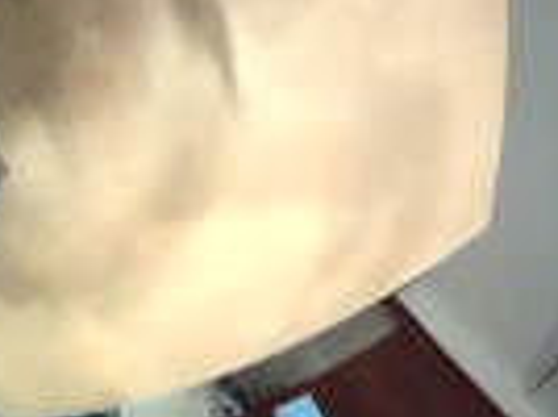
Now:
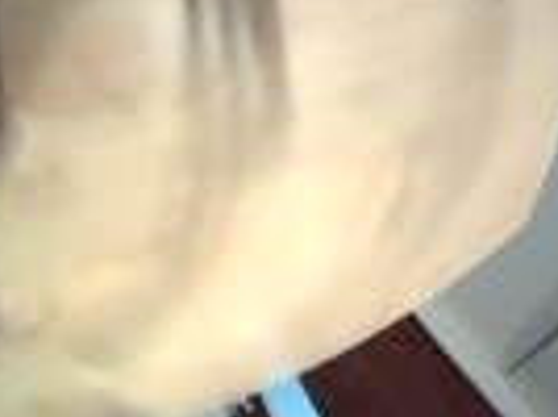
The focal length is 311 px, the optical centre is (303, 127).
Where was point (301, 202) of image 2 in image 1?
[214, 177]
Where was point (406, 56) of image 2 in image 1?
[271, 76]
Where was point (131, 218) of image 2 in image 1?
[105, 181]
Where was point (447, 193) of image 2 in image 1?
[354, 182]
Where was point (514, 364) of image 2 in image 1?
[537, 382]
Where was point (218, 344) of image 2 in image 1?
[175, 299]
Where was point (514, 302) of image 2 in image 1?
[530, 319]
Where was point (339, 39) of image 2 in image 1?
[217, 70]
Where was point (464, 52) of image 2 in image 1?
[327, 68]
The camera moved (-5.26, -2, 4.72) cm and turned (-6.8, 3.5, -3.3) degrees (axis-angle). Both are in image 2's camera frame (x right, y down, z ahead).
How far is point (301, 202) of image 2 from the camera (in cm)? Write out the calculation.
Same point in image 1: (214, 177)
Lens distortion: small
Corrected for the turn = (214, 177) rotated by (6.8, -3.5, 3.3) degrees = (192, 135)
Disparity in x = 192 - 301 = -109 px
Pixels from centre = 192 - 303 = -111 px
Depth = (focal length * move right - pixels from centre * move ahead) / disparity = (311 * (-5.26) - (-111) * 4.72) / (-109) = (-1635.86 - (-523.92)) / (-109) = -1111.94 / (-109) = 10.2 cm
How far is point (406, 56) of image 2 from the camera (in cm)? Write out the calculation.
Same point in image 1: (271, 76)
Lens distortion: small
Corrected for the turn = (271, 76) rotated by (6.8, -3.5, 3.3) degrees = (255, 34)
Disparity in x = 255 - 406 = -151 px
Pixels from centre = 255 - 303 = -48 px
Depth = (focal length * move right - pixels from centre * move ahead) / disparity = (311 * (-5.26) - (-48) * 4.72) / (-151) = (-1635.86 - (-226.56)) / (-151) = -1409.3 / (-151) = 9.3 cm
